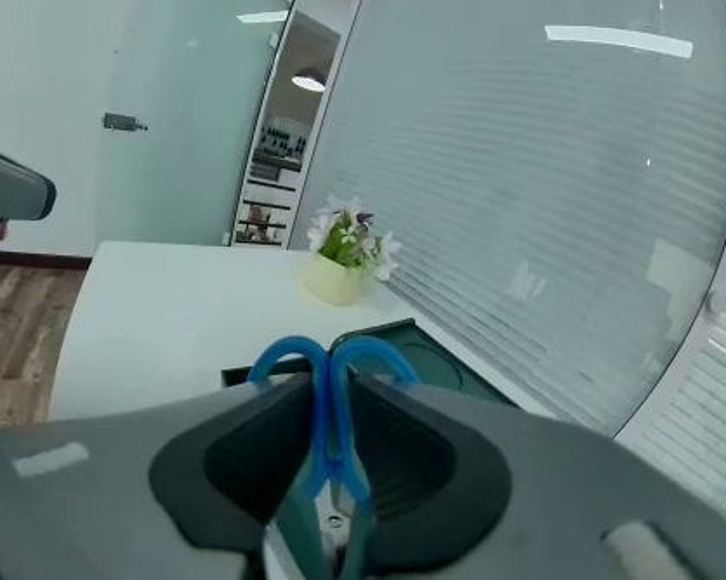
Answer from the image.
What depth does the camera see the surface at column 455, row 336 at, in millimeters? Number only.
559
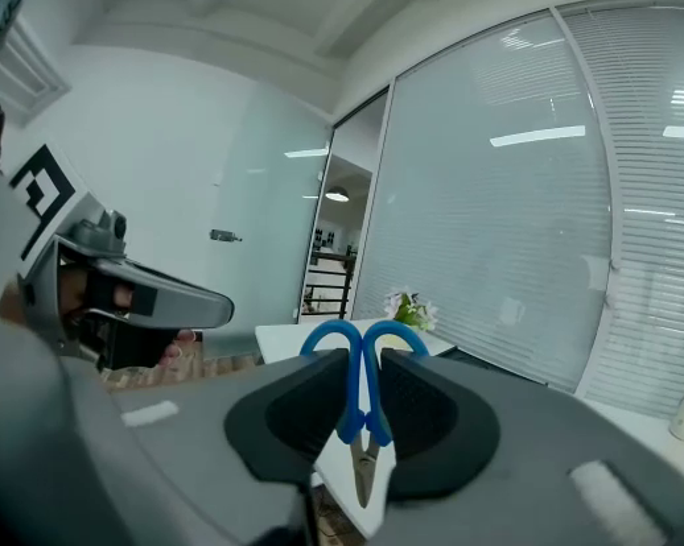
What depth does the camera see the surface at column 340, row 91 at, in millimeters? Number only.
1812
